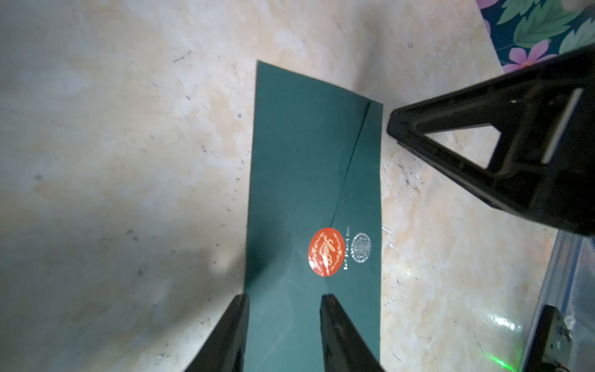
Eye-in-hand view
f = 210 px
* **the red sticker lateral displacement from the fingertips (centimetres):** right by 3
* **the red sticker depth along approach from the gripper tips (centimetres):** 5
